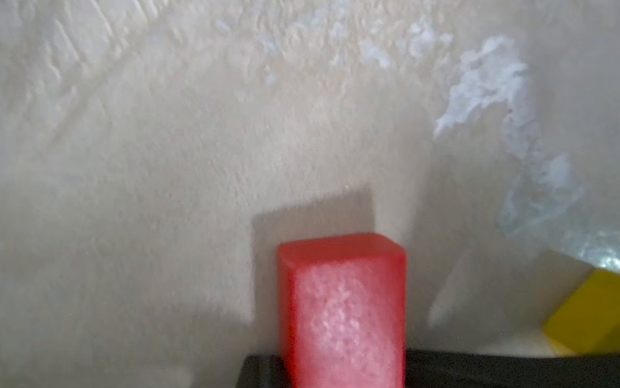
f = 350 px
Distance of the spot at pixel x=270, y=202 from the lens? -> 0.093 m.
i need the depth for the spot at pixel x=350, y=149 -> 0.099 m.
Please report the distance between the lens and the spot at pixel x=297, y=292. -> 0.083 m.
does the camera sit more than 0.1 m from the spot at pixel x=99, y=118 -> No.
